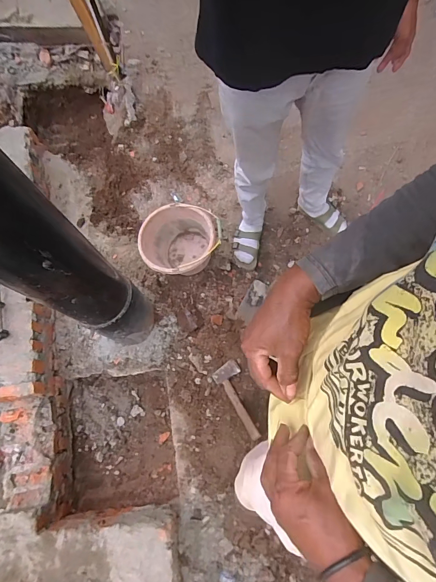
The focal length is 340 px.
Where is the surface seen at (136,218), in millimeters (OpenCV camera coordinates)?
(-343, -303, 1450)

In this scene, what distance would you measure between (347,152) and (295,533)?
5.054ft

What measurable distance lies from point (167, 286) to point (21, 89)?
128.6cm

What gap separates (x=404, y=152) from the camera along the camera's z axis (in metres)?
1.522

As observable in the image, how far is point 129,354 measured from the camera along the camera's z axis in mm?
1312

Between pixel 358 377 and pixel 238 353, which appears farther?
pixel 238 353

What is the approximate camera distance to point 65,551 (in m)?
0.992

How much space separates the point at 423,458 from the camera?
18.2cm

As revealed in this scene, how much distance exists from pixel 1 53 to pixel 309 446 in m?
2.060

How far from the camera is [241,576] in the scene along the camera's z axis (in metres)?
1.062

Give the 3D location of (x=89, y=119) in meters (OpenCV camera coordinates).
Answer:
(-0.681, -0.911, 1.827)

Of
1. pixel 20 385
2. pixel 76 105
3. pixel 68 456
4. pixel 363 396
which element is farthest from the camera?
pixel 76 105

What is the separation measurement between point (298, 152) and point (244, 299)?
0.818m

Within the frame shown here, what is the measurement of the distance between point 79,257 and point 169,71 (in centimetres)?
140.3

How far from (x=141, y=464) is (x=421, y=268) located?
135.7 cm

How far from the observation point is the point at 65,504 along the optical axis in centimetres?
119.4

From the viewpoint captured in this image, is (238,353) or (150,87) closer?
(238,353)

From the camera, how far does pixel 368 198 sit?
1501 millimetres

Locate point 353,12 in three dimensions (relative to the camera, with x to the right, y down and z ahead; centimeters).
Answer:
(22.3, -45.9, 56.8)

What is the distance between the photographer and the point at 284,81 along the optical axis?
63.8cm

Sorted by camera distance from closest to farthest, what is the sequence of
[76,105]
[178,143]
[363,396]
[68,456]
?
[363,396] → [68,456] → [178,143] → [76,105]

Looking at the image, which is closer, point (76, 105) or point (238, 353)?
point (238, 353)

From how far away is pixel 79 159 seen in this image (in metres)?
1.512
